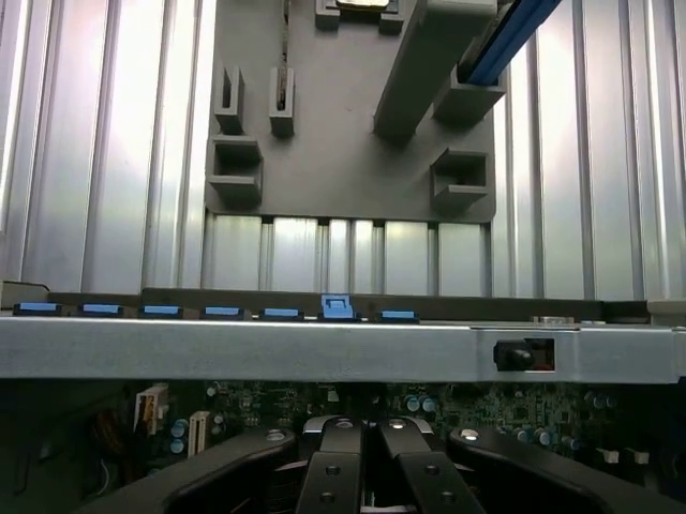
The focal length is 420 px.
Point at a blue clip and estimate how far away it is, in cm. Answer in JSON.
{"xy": [337, 307], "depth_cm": 16.3}
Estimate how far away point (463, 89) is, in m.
0.280
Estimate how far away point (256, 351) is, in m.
0.123
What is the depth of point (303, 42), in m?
0.316
